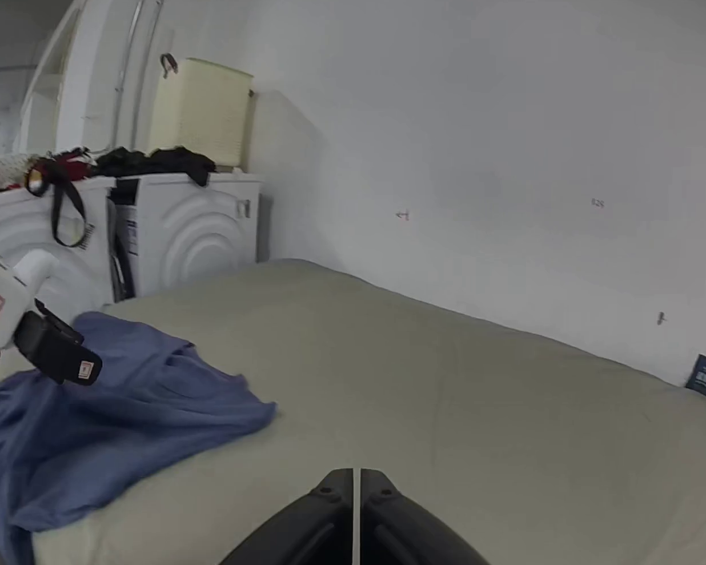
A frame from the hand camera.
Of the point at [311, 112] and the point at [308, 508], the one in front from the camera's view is the point at [308, 508].
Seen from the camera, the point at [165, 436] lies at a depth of 0.348 m.
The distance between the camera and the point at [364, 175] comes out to 1.201 m.
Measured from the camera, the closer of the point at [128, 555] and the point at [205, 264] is the point at [128, 555].
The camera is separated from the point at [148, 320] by 0.654 m.
